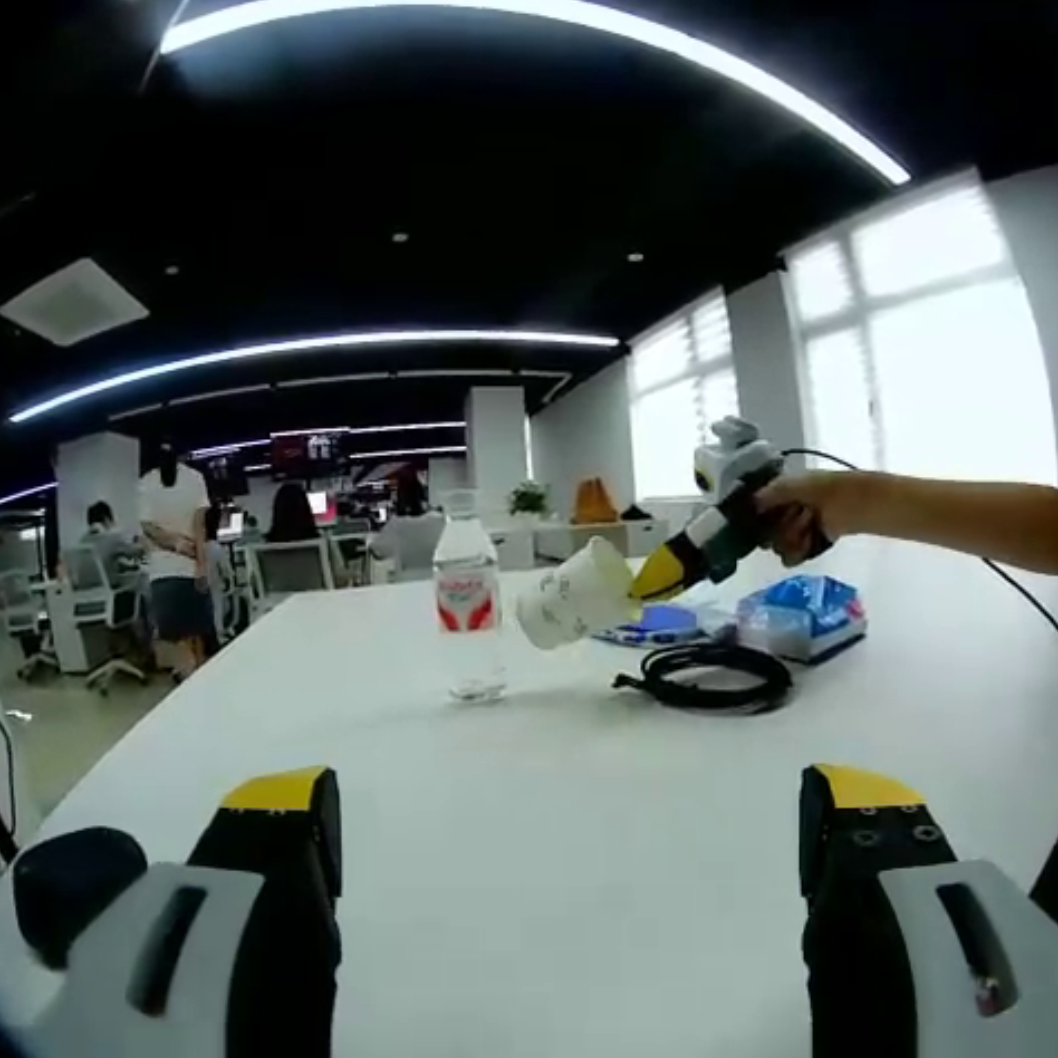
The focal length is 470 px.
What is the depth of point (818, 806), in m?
0.083
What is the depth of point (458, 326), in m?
4.501
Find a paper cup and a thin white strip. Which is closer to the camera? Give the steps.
Paper cup: pixel (581, 599), depth ≈ 36.5 cm
Thin white strip: pixel (398, 333), depth ≈ 423.7 cm
Depths: 36.5 < 423.7
Closer: paper cup
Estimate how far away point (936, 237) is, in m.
1.798
